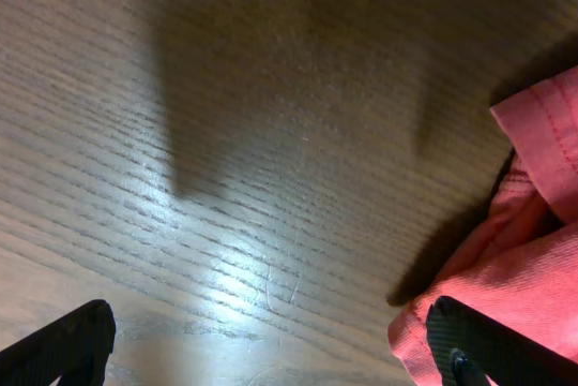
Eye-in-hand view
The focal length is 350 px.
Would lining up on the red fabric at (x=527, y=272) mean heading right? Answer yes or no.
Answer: yes
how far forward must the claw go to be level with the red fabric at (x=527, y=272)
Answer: about 2.2 cm
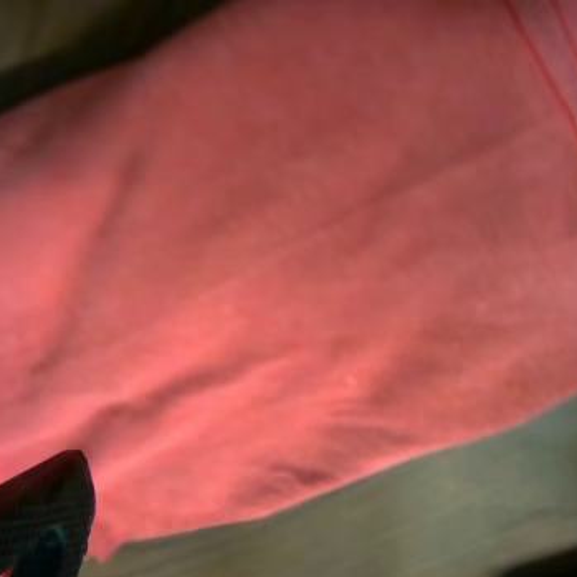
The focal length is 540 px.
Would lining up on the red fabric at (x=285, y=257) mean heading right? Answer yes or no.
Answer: no
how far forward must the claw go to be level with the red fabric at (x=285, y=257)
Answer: about 6.0 cm
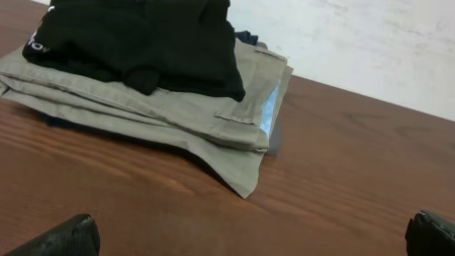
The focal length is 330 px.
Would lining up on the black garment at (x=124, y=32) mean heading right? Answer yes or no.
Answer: no
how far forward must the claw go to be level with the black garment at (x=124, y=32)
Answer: about 26.1 cm
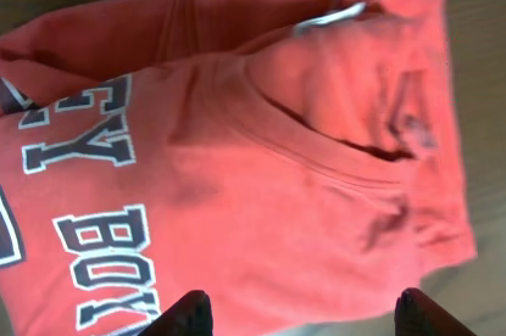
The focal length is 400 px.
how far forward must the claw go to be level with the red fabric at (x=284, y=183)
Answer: about 9.8 cm
